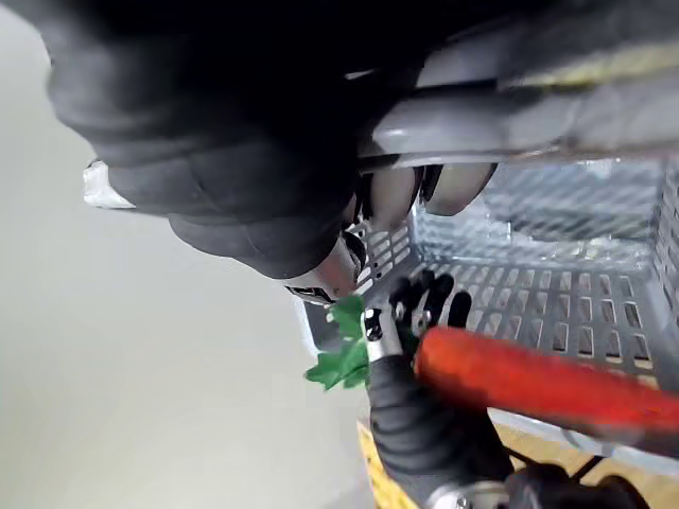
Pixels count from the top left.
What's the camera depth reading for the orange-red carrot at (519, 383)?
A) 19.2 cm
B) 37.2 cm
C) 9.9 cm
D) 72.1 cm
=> A
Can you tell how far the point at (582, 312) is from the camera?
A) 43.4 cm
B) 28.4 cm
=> B
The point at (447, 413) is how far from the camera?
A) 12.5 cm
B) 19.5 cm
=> B
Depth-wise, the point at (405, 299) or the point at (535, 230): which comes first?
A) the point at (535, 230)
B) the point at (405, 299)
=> B
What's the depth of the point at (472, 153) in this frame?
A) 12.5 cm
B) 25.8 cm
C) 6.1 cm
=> C
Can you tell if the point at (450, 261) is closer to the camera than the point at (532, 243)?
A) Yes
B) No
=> B
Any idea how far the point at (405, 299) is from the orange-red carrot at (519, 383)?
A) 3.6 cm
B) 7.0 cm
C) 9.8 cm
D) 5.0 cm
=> C
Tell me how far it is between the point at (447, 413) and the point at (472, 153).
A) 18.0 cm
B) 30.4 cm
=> A
